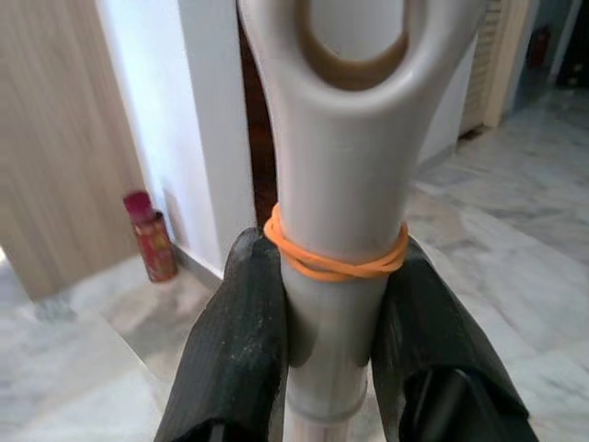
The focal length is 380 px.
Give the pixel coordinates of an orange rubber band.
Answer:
(337, 263)

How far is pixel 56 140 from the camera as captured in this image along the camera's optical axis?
107.1 cm

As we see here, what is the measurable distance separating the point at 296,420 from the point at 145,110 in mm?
1116

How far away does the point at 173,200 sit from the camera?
3.857ft

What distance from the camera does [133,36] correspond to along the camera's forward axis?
37.02 inches

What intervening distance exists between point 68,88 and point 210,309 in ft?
4.004

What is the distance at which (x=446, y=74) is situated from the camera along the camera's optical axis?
0.079 meters

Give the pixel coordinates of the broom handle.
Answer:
(342,183)

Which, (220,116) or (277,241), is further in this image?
(220,116)

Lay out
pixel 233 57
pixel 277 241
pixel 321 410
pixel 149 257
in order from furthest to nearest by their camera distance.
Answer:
1. pixel 149 257
2. pixel 233 57
3. pixel 321 410
4. pixel 277 241

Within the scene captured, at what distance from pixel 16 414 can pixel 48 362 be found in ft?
0.452

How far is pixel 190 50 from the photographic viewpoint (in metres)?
0.826

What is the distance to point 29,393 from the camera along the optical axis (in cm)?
92.0

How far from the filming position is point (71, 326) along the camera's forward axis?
1.098 meters

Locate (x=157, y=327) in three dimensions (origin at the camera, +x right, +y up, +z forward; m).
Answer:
(-0.401, -0.313, 1.083)

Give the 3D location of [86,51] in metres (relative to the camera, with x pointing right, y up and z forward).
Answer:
(-0.586, 0.472, 1.047)

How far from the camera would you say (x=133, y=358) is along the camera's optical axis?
3.254ft

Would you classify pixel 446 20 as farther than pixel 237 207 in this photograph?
No

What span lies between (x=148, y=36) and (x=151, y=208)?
485 millimetres
